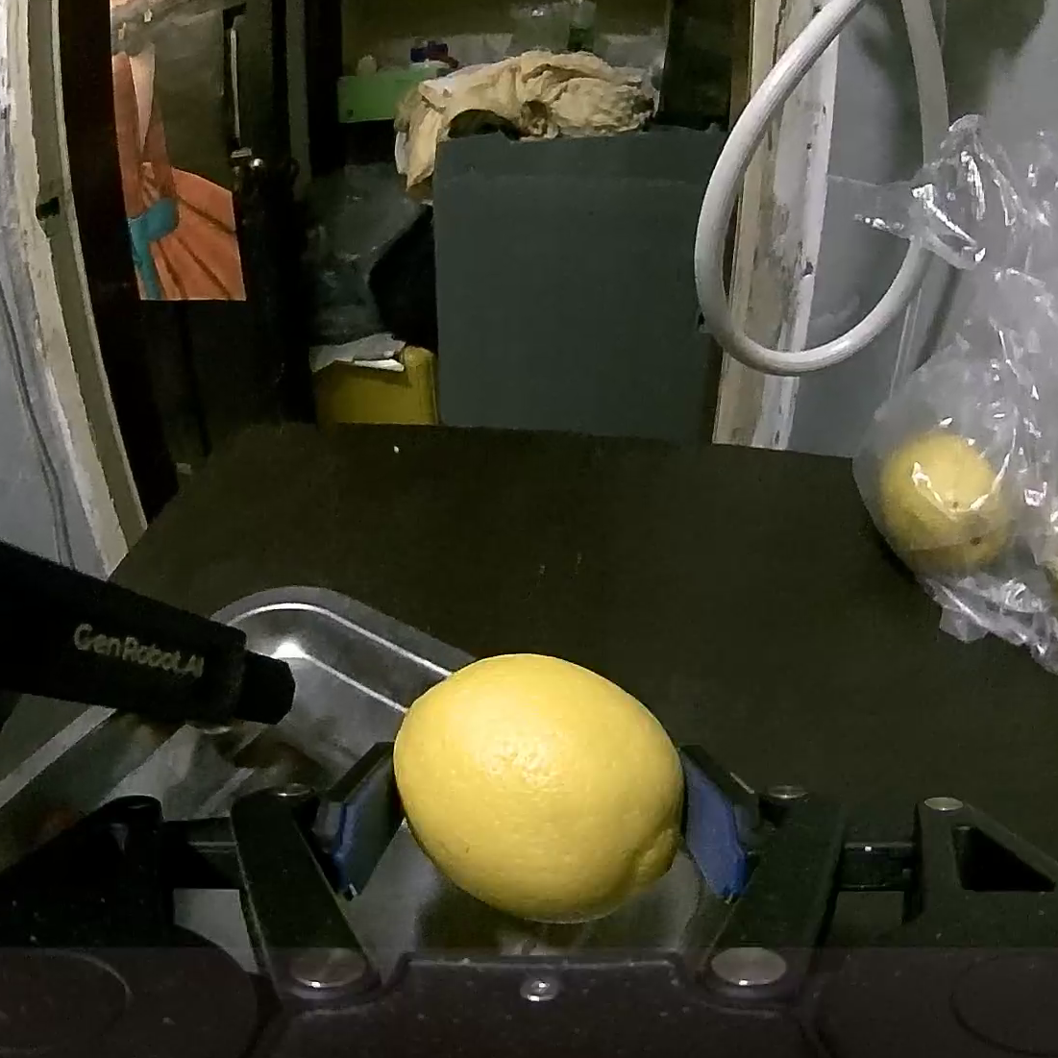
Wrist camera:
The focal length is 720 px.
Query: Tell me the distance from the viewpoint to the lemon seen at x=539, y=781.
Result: 115mm
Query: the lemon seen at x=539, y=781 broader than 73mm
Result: No
